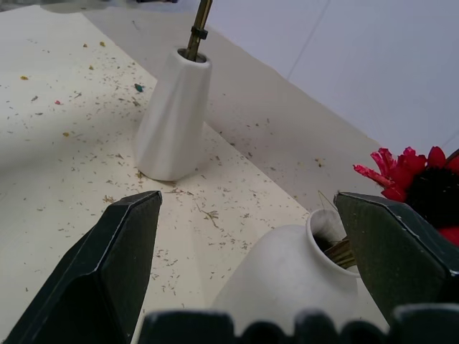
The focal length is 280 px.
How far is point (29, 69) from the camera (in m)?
0.40
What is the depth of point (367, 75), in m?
0.64
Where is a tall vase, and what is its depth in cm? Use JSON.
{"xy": [168, 139], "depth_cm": 29.4}
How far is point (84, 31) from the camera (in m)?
0.54
